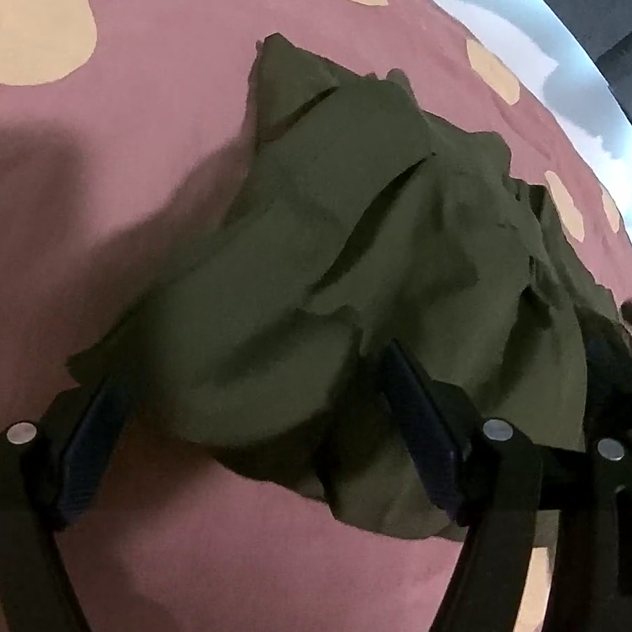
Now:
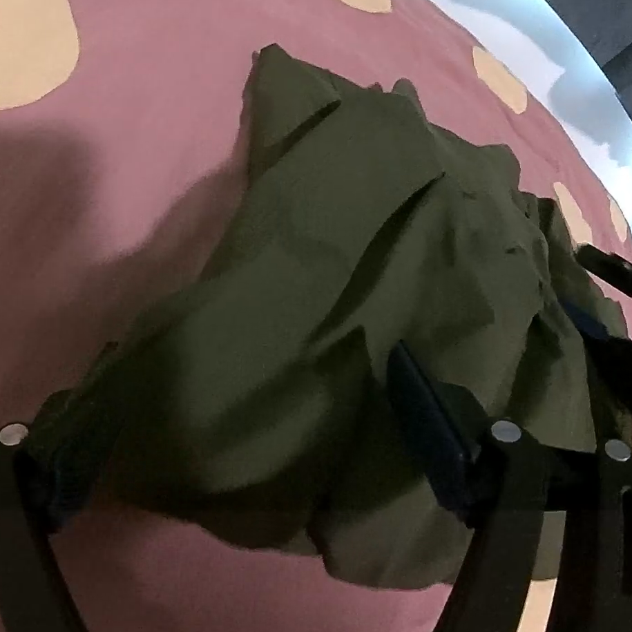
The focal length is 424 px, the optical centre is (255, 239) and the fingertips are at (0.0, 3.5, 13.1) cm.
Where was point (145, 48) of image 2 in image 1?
[156, 36]
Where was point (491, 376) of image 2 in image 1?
[484, 335]
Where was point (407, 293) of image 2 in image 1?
[399, 256]
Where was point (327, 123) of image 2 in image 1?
[324, 105]
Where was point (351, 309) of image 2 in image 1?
[346, 268]
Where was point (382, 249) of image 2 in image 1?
[377, 215]
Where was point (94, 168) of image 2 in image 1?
[107, 147]
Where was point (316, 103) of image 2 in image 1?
[316, 88]
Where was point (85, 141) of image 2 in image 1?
[100, 121]
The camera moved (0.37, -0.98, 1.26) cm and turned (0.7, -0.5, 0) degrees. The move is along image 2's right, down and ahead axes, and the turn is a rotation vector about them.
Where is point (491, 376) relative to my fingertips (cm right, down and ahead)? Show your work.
In image 1: (484, 335)
Lens distortion: too large to triangulate
Depth by eye: about 12.9 cm
Right of the camera: about 8.4 cm
Down from the camera: about 4.9 cm
Offset = (right, down, depth) - fingertips = (8.4, 4.9, 12.9) - (0.0, 3.5, 13.1) = (8.4, 1.4, -0.2) cm
Is that point where the fingertips would close? no
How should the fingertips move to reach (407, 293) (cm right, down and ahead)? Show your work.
In image 1: (399, 256)
Lens distortion: small
Corrected for the turn = (399, 256) rotated by (-0.7, 0.5, 0) degrees = (403, 261)
Shift in y = 261 - 293 = -32 px
Pixels from centre = 261 - 239 = 22 px
Depth = (focal length * move down - pixels from centre * move ahead) / shift = (424 * (-0.98) - 22 * 1.26) / (-32) = (-415.52 - 27.72) / (-32) = -443.24 / (-32) = 13.9 cm
Right of the camera: about 5.2 cm
Down from the camera: about 1.8 cm
Offset = (right, down, depth) - fingertips = (5.2, 1.8, 13.9) - (0.0, 3.5, 13.1) = (5.2, -1.7, 0.8) cm
Is that point where the fingertips would close? no
